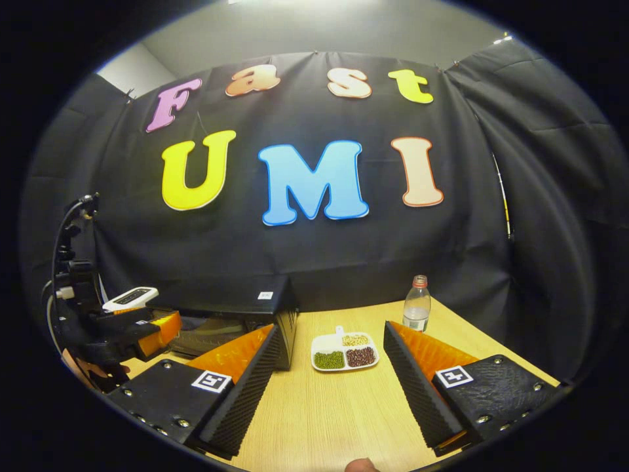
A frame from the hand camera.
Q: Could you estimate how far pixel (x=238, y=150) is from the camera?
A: approx. 0.608 m
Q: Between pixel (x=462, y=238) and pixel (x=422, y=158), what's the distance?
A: approx. 0.364 m
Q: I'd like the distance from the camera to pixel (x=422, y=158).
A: approx. 0.623 m
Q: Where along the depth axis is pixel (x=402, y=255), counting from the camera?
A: approx. 0.642 m
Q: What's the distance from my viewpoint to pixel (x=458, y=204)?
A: approx. 0.629 m
